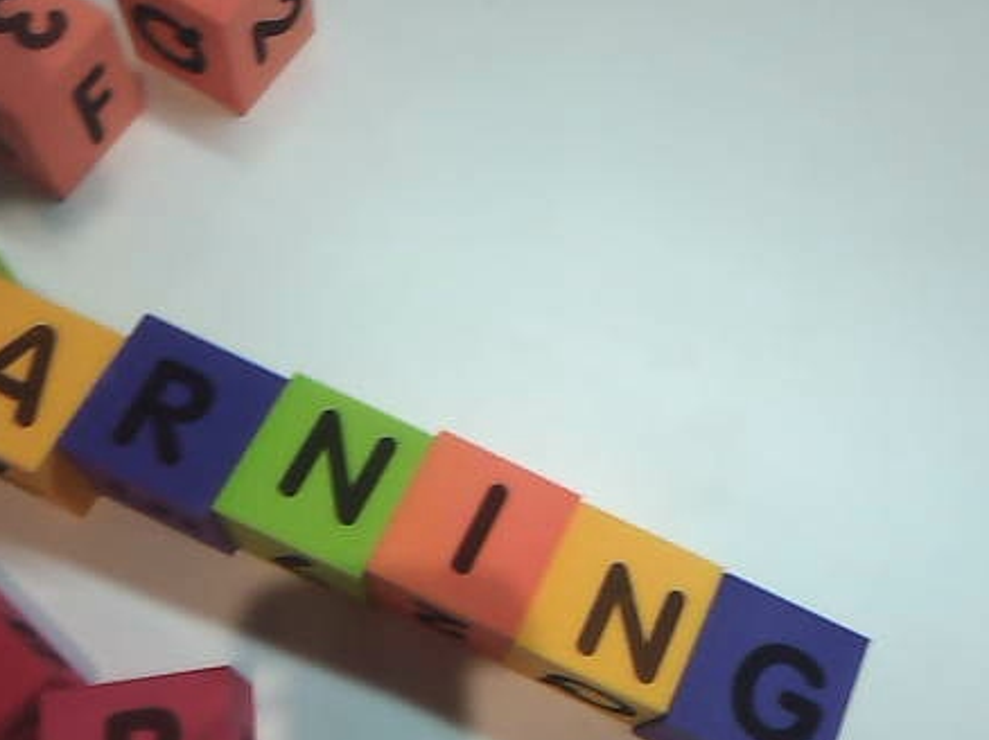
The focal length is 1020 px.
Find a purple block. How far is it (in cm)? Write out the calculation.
Pixel: (757, 711)
Edge pixels: (691, 658), (838, 728)
Span in the image = √((838 − 691)² + (728 − 658)²) = 163 px
True span ≈ 4.8 cm
Depth = focal length × true span ÷ span in the image = 1020 × 4.8 ÷ 163 = 30.0 cm
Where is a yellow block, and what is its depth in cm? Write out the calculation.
Pixel: (622, 601)
Edge pixels: (543, 584), (688, 651)
Span in the image = √((688 − 543)² + (651 − 584)²) = 160 px
True span ≈ 4.8 cm
Depth = focal length × true span ÷ span in the image = 1020 × 4.8 ÷ 160 = 30.6 cm
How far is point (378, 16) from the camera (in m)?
0.42
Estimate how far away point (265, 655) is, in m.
0.34
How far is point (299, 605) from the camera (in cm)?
34.8
